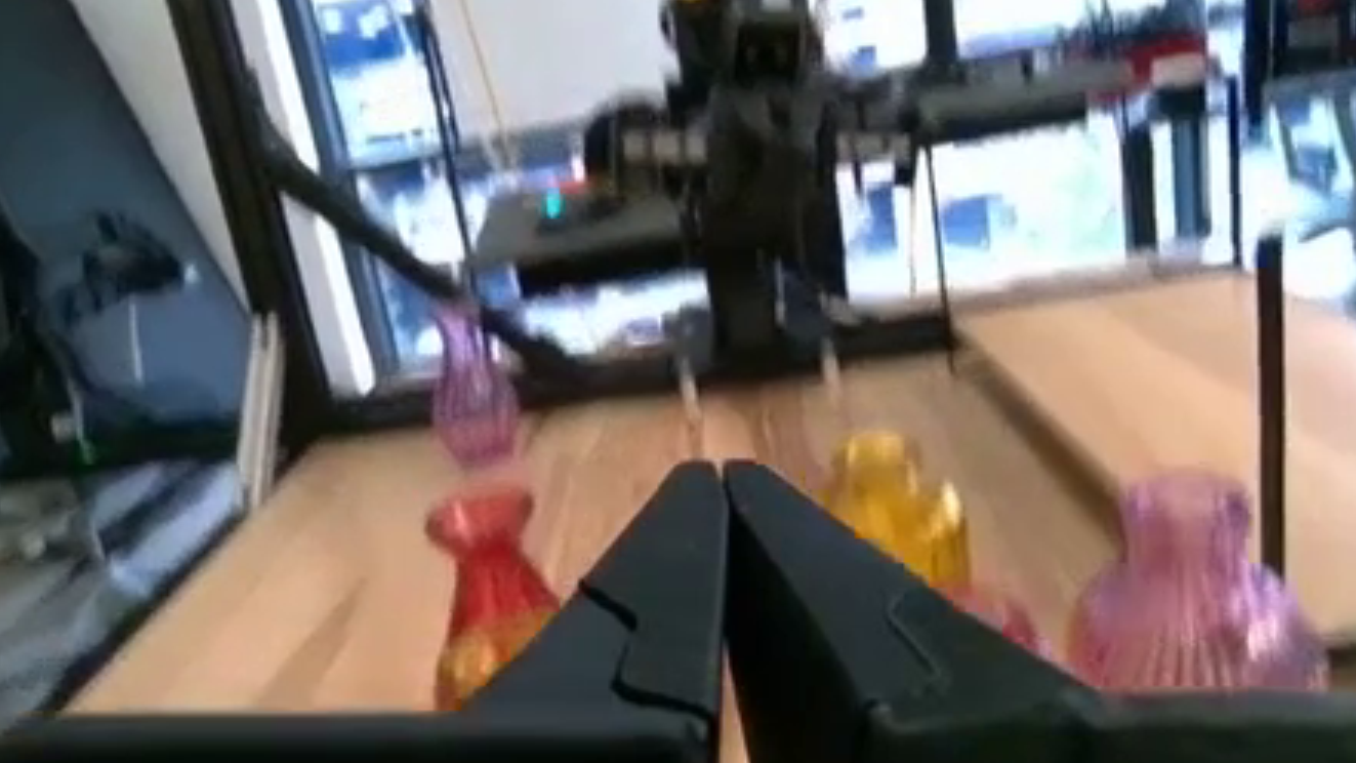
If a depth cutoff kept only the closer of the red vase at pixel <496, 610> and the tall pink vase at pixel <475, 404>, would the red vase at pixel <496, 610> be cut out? No
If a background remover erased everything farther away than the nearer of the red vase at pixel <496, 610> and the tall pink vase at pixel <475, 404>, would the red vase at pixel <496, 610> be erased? No
